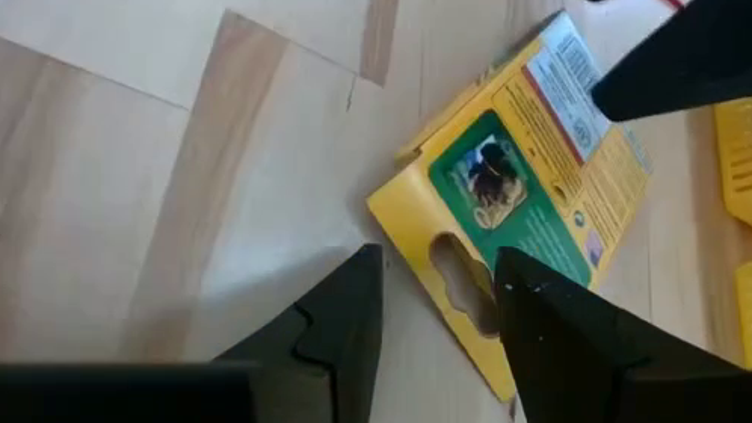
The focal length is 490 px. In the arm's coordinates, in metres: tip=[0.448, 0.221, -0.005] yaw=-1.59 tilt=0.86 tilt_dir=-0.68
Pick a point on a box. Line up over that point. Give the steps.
Box: pixel (523, 177)
Going straight down, the gripper lands at: (441, 265)
Offset right in the image: about 0.025 m
Offset up in the image: about 0.023 m
Image right, in the arm's axes = (cos(yaw), sin(yaw)) = (cos(-1.59), sin(-1.59)) = (-0.019, -1.000)
Image up, in the arm's axes = (-sin(yaw), cos(yaw)) = (1.000, -0.019)
Move = offset right * image right + offset up * image up = 0.025 * (-0.019, -1.000) + 0.023 * (1.000, -0.019) = (0.023, -0.025) m
New position = tip + move = (0.448, 0.221) + (0.023, -0.025) = (0.471, 0.196) m
Distance to move = sqrt(0.023^2 + (-0.025)^2) = 0.034 m
Already lined up (within 0.02 m)? 0.034 >= 0.02, so no
